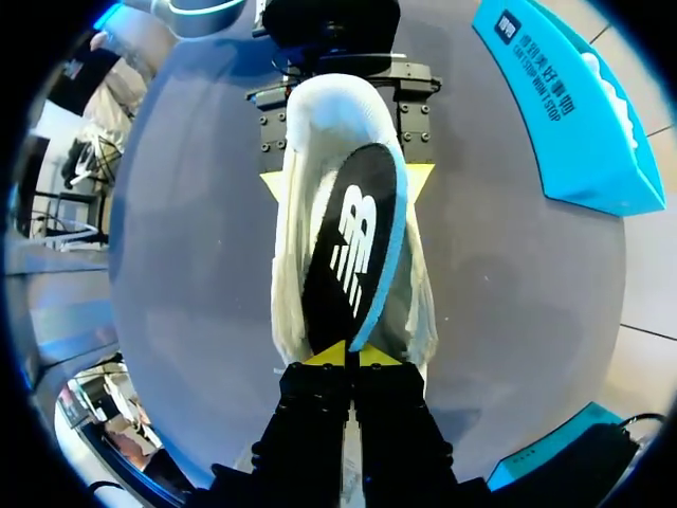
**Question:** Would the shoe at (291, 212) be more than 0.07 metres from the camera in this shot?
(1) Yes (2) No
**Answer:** (1) Yes

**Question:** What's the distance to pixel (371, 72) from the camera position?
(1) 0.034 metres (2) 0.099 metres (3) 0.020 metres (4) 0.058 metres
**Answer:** (2) 0.099 metres

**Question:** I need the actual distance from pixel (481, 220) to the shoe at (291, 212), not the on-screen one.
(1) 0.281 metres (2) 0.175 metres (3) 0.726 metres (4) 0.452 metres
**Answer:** (2) 0.175 metres

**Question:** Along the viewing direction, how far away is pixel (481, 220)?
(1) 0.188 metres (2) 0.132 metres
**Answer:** (1) 0.188 metres

